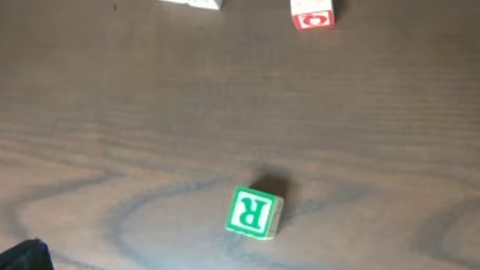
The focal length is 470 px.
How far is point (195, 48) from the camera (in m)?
0.386
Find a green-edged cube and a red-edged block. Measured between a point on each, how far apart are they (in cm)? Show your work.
Green-edged cube: at (255, 212), depth: about 31.3 cm
Red-edged block: at (318, 19), depth: about 35.1 cm
Difference in the image plane: about 14.3 cm
Depth difference = 35.1 - 31.3 = 3.8 cm
Distance = sqrt(difference in the image plane^2 + depth difference^2) = sqrt(14.3^2 + 3.8^2) = 14.8 cm
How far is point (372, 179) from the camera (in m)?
0.333
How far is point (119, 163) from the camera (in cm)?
37.4
